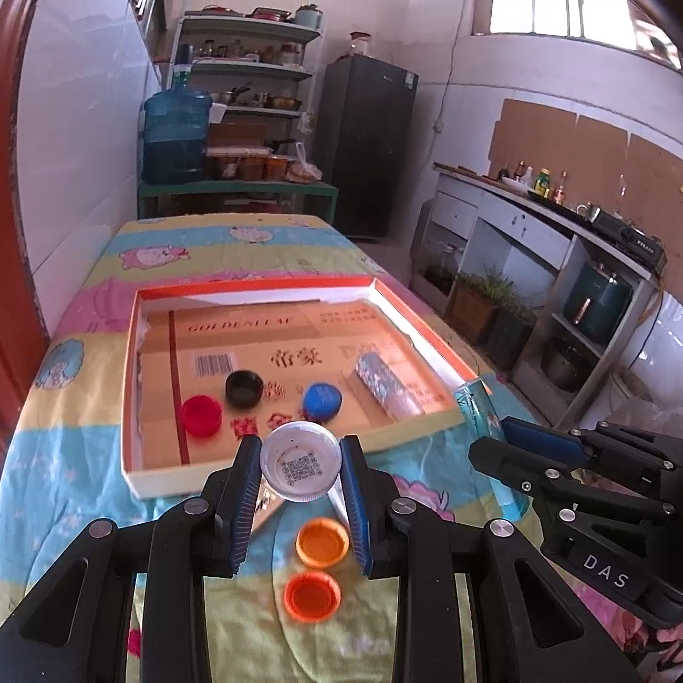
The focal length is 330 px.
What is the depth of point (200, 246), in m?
0.52
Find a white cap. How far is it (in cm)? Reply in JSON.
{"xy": [300, 468], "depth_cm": 11.5}
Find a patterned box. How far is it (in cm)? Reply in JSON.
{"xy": [387, 386], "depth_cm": 26.9}
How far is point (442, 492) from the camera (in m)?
0.21
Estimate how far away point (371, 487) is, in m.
0.09
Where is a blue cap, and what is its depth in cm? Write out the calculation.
Position in the image: (321, 401)
Opposite edges: (302, 398), (340, 407)
Size in pixels = sqrt((340 - 302)**2 + (407 - 398)**2) = 39 px
Actual size ~ 3.1 cm
Distance from the camera = focal length * actual size / size in pixels = 330 * 3.1 / 39 = 26.2 cm
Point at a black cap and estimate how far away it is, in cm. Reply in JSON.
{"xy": [245, 387], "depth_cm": 25.3}
